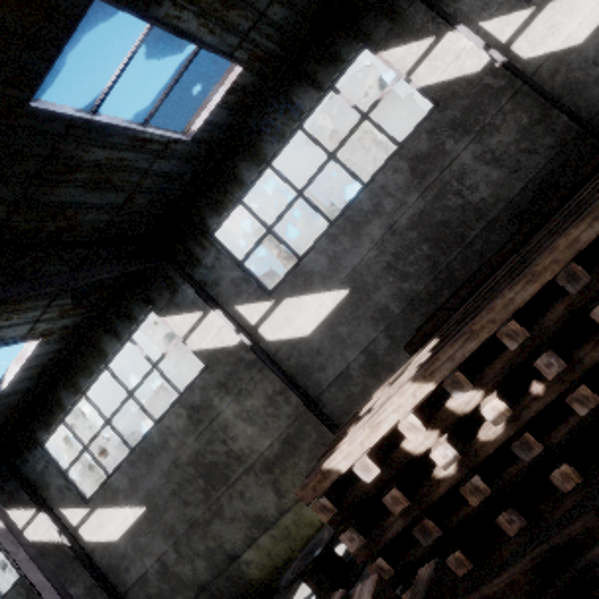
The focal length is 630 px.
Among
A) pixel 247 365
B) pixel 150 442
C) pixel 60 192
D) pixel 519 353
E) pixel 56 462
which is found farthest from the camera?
pixel 56 462

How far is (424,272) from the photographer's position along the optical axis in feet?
43.8

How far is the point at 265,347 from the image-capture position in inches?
583

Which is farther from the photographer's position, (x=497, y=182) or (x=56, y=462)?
(x=56, y=462)

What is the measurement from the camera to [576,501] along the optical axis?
713 centimetres

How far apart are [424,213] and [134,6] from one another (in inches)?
278

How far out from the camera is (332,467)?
7.97m

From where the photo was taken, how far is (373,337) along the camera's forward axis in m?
14.0

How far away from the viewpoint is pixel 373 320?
1387 centimetres

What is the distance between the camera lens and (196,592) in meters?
16.7

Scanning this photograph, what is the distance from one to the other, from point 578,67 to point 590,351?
7241 mm

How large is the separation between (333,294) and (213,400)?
13.4 ft

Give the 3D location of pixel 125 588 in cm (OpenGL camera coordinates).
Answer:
(-468, -751, -1738)

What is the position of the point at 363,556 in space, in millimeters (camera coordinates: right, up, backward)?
(731, -3033, -8069)

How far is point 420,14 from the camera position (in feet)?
40.5

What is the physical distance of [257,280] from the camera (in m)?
14.6

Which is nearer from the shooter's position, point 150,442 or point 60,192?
point 60,192

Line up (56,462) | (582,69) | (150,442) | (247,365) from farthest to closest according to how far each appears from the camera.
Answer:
(56,462), (150,442), (247,365), (582,69)

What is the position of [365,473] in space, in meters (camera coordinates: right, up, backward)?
(0.72, -1.95, -7.59)

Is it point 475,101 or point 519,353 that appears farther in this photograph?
point 475,101

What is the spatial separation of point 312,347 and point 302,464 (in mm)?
2754

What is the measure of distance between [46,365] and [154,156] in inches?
280

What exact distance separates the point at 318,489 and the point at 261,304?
701 centimetres
